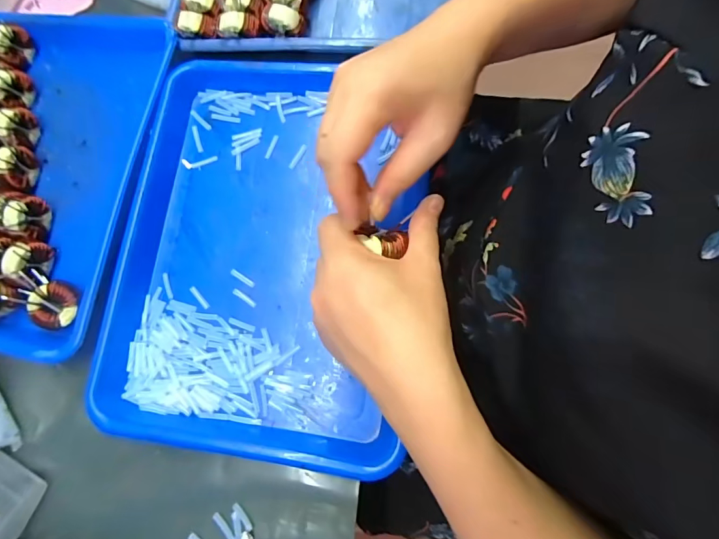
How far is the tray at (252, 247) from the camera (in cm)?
34.6
